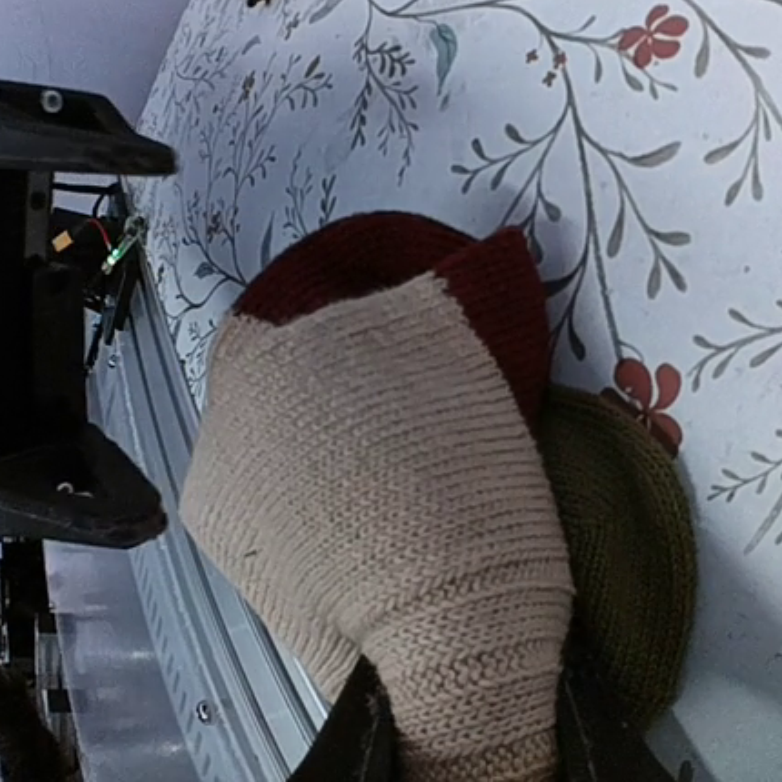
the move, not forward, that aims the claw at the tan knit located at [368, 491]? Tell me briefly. Shift it 15 millimeters left and 35 millimeters up.
